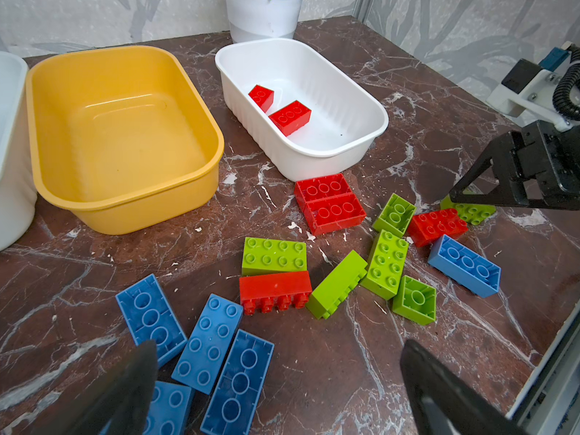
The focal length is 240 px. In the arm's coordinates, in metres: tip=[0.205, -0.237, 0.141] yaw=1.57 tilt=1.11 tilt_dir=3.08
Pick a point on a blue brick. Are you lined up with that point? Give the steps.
Blue brick: at (230, 414)
Where the gripper would land if it went straight down: (255, 383)
Offset right in the image ≈ -0.017 m
Offset up in the image ≈ -0.017 m
Image right, in the arm's axes = (cos(yaw), sin(yaw)) = (cos(1.57), sin(1.57)) = (0.001, 1.000)
Image up, in the arm's axes = (-sin(yaw), cos(yaw)) = (-1.000, 0.001)
Move = offset right × image right + offset up × image up = -0.017 × (0.001, 1.000) + (-0.017) × (-1.000, 0.001) = (0.017, -0.017) m
Target = tip + move = (0.205, -0.237) + (0.017, -0.017) = (0.222, -0.254) m
Length of the move = √(0.017² + (-0.017)²) = 0.024 m
Lined up (within 0.02 m)? 0.024 ≥ 0.02, so no
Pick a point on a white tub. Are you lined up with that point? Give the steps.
White tub: at (283, 65)
Where the gripper would land if it went straight down: (255, 383)
Offset right in the image ≈ 0.026 m
Offset up in the image ≈ 0.435 m
Image right, in the arm's axes = (cos(yaw), sin(yaw)) = (cos(1.57), sin(1.57)) = (0.001, 1.000)
Image up, in the arm's axes = (-sin(yaw), cos(yaw)) = (-1.000, 0.001)
Move = offset right × image right + offset up × image up = 0.026 × (0.001, 1.000) + 0.435 × (-1.000, 0.001) = (-0.435, 0.026) m
Target = tip + move = (0.205, -0.237) + (-0.435, 0.026) = (-0.230, -0.211) m
Length of the move = √((-0.435)² + 0.026²) = 0.436 m
Lined up (within 0.02 m)? 0.436 ≥ 0.02, so no
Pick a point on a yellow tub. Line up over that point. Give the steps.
Yellow tub: at (128, 141)
Where the gripper would land if it went straight down: (255, 383)
Offset right in the image ≈ -0.178 m
Offset up in the image ≈ 0.252 m
Image right, in the arm's axes = (cos(yaw), sin(yaw)) = (cos(1.57), sin(1.57)) = (0.001, 1.000)
Image up, in the arm's axes = (-sin(yaw), cos(yaw)) = (-1.000, 0.001)
Move = offset right × image right + offset up × image up = -0.178 × (0.001, 1.000) + 0.252 × (-1.000, 0.001) = (-0.252, -0.178) m
Target = tip + move = (0.205, -0.237) + (-0.252, -0.178) = (-0.047, -0.415) m
Length of the move = √((-0.252)² + (-0.178)²) = 0.309 m
Lined up before moving (within 0.02 m)? 0.309 ≥ 0.02, so no
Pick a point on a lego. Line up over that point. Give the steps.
Lego: at (462, 265)
Where the gripper would land if it went straight down: (255, 383)
Offset right in the image ≈ 0.219 m
Offset up in the image ≈ 0.101 m
Image right, in the arm's axes = (cos(yaw), sin(yaw)) = (cos(1.57), sin(1.57)) = (0.001, 1.000)
Image up, in the arm's axes = (-sin(yaw), cos(yaw)) = (-1.000, 0.001)
Move = offset right × image right + offset up × image up = 0.219 × (0.001, 1.000) + 0.101 × (-1.000, 0.001) = (-0.101, 0.219) m
Target = tip + move = (0.205, -0.237) + (-0.101, 0.219) = (0.104, -0.018) m
Length of the move = √((-0.101)² + 0.219²) = 0.241 m
Lined up before moving (within 0.02 m)? 0.241 ≥ 0.02, so no
